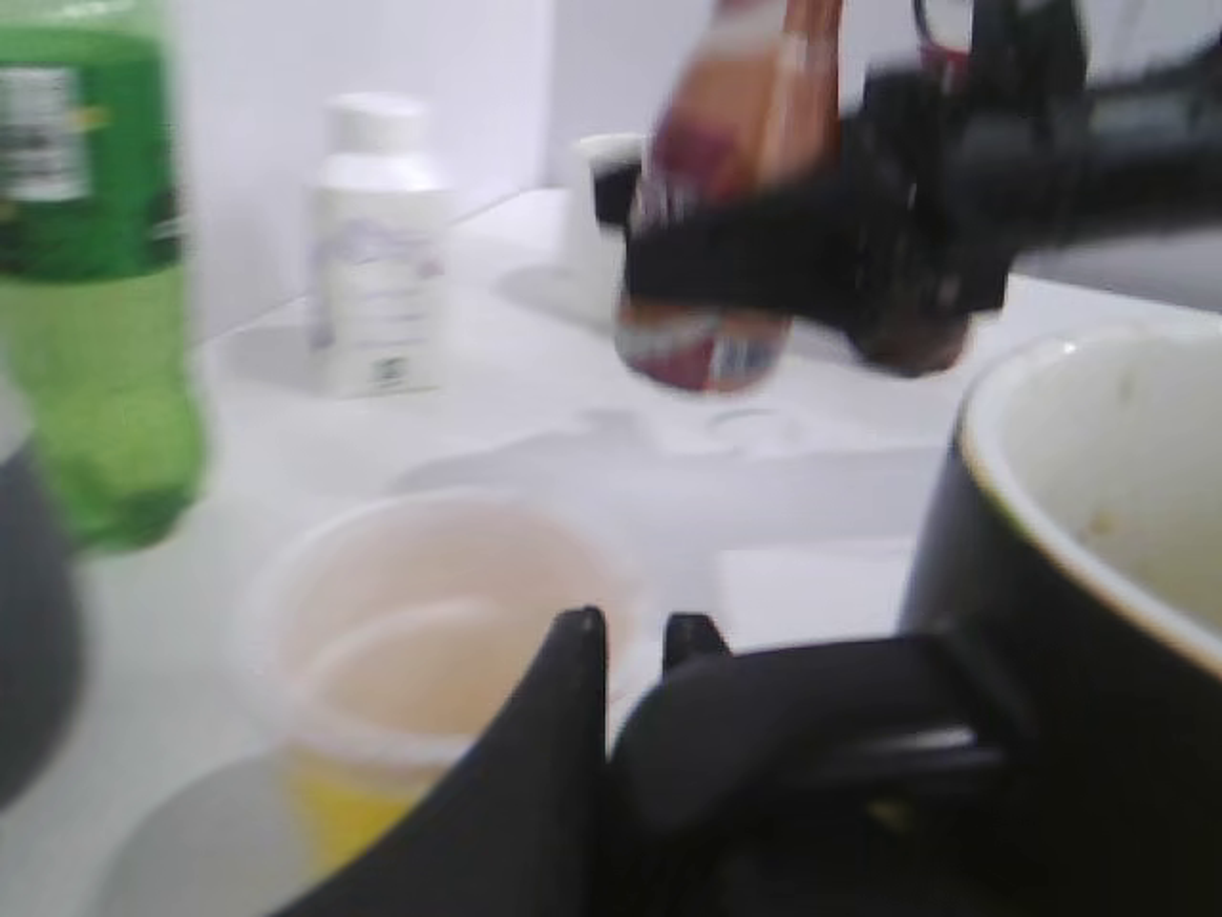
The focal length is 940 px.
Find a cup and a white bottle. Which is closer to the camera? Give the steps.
Cup: pixel (396, 629), depth ≈ 19.6 cm
White bottle: pixel (384, 195), depth ≈ 37.5 cm
Depths: 19.6 < 37.5
Answer: cup
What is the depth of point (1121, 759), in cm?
6.4
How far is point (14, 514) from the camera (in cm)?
20.6
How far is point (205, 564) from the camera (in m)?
0.307
